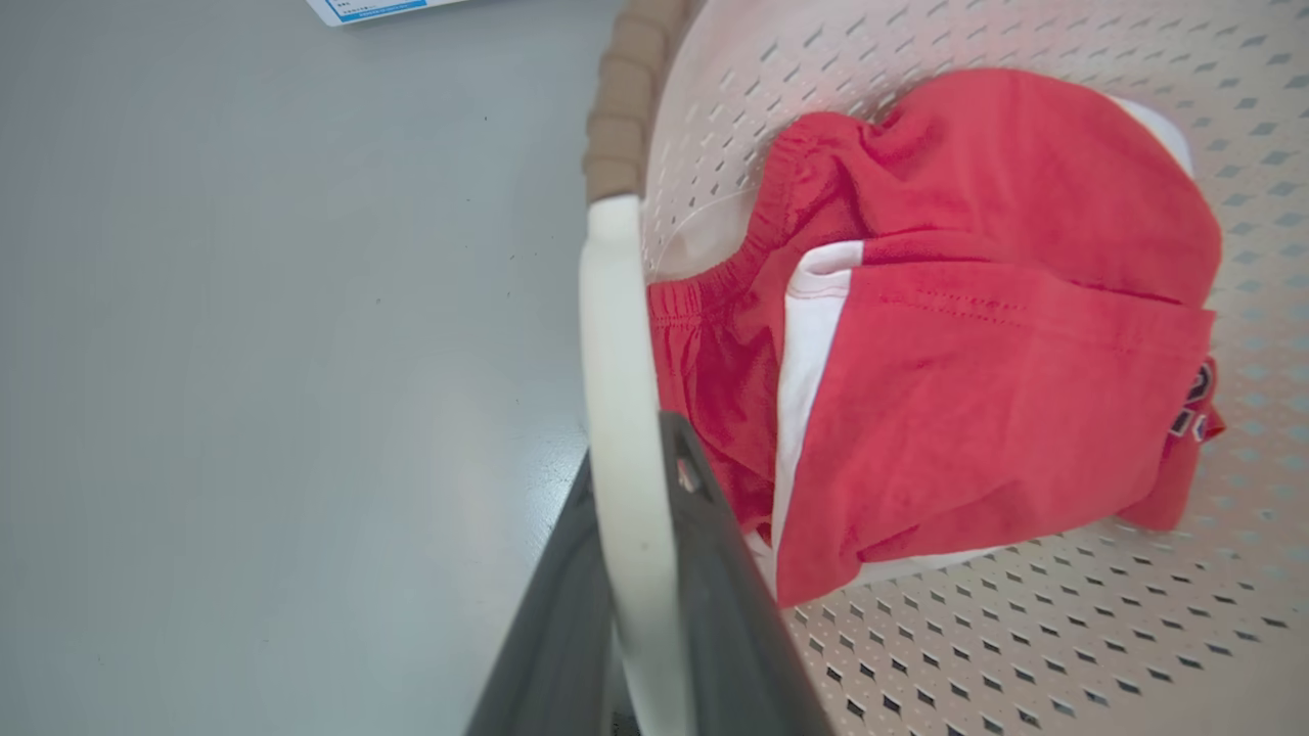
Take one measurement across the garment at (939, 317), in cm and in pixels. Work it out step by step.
Real span ≈ 15.2 cm
Edge pixels: (895, 108), (988, 545)
Span in the image = √((988 − 895)² + (545 − 108)²) = 447 px
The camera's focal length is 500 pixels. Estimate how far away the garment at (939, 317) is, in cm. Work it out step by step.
Distance = focal length × real span ÷ span in the image = 500 × 15.2 ÷ 447 = 17.0 cm
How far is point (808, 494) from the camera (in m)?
0.17
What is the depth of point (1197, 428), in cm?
18.1
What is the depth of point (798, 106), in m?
0.16
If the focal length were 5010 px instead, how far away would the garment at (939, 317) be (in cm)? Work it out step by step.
Distance = focal length × real span ÷ span in the image = 5010 × 15.2 ÷ 447 = 170.4 cm
